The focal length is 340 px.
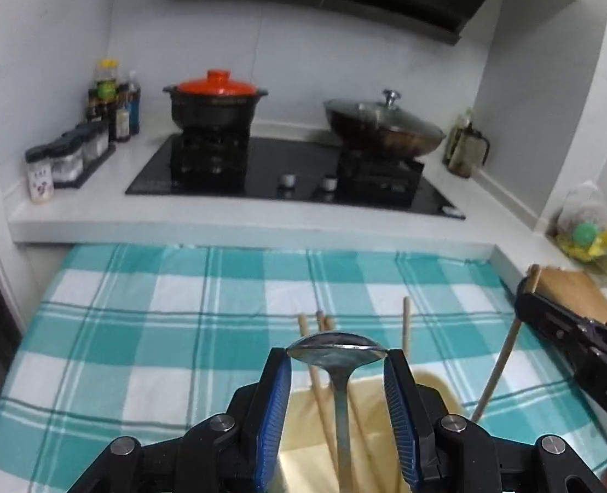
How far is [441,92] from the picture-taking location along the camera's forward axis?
101.1 cm

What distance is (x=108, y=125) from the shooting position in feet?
2.43

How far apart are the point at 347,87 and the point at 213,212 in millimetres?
669

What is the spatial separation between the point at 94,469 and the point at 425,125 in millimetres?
859

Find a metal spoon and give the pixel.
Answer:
(341,404)

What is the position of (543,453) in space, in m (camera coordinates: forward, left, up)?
(0.053, -0.055, -0.048)

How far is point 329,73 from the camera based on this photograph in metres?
0.95

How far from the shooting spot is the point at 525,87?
0.78m

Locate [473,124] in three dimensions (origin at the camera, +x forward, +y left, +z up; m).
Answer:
(1.045, -0.592, 0.450)

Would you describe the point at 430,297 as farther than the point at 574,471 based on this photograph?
Yes

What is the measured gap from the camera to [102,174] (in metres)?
0.66

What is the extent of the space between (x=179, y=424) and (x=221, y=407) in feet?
0.17

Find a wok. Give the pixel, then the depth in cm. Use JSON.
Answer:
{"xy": [385, 122], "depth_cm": 68.6}

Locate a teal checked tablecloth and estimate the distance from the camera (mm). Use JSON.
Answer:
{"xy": [146, 338], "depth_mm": 397}

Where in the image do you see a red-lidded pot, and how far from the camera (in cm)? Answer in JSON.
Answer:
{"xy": [216, 100], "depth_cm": 64.9}

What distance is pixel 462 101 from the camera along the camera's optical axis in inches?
40.51

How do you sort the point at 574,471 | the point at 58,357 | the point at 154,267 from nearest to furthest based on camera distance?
the point at 574,471 → the point at 58,357 → the point at 154,267

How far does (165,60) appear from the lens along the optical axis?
0.85m

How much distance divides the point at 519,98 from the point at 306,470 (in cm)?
108.4

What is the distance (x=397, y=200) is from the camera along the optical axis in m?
0.73
